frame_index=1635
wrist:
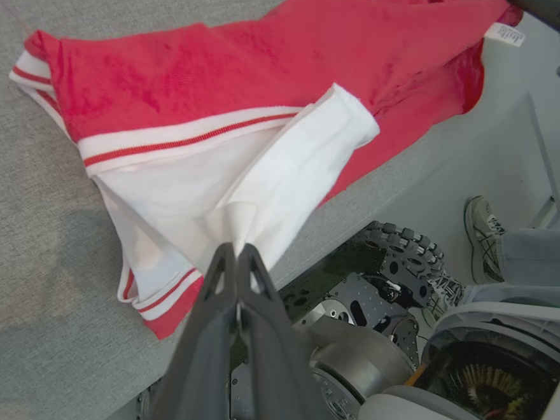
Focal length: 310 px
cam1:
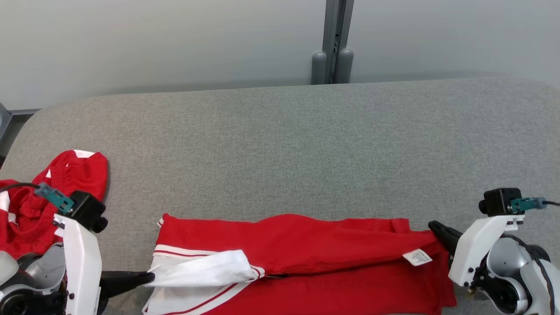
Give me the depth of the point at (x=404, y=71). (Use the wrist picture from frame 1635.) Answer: 27.5 centimeters
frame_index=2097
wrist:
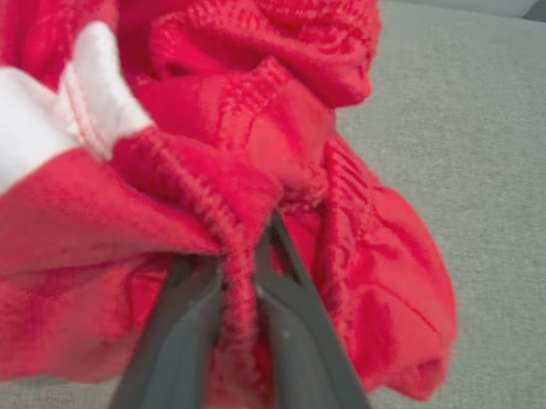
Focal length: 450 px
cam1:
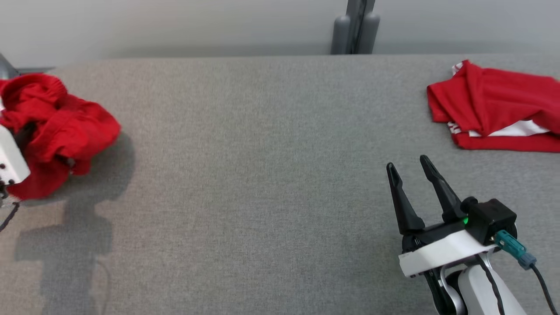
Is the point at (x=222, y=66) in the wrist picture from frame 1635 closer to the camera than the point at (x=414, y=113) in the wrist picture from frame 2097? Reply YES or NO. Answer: YES
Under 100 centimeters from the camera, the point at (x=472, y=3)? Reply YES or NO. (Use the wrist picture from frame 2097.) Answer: YES
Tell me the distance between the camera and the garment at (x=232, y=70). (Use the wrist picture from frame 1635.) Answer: 19.2 centimeters
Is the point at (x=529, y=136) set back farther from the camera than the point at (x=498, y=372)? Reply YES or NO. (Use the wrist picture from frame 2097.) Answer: YES
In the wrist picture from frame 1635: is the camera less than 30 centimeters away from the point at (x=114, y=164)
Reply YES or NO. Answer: YES
